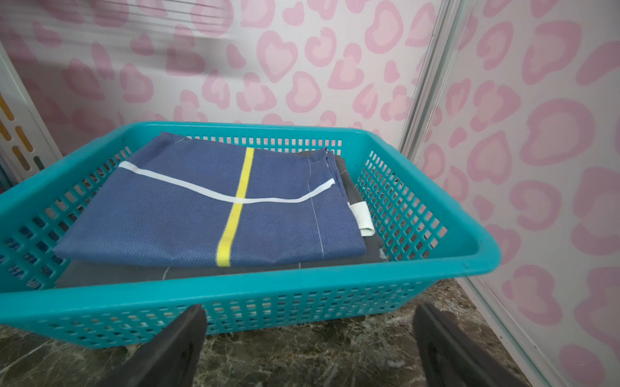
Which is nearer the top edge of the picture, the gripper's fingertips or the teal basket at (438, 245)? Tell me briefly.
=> The teal basket at (438, 245) is nearer the top of the picture than the gripper's fingertips.
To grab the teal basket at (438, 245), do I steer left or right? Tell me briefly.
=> Right, that's it.
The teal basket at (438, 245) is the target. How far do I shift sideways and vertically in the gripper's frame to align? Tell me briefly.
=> Move the gripper 11.7 cm right and 3.8 cm down.
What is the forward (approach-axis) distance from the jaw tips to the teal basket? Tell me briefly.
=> Around 9.5 cm to go.
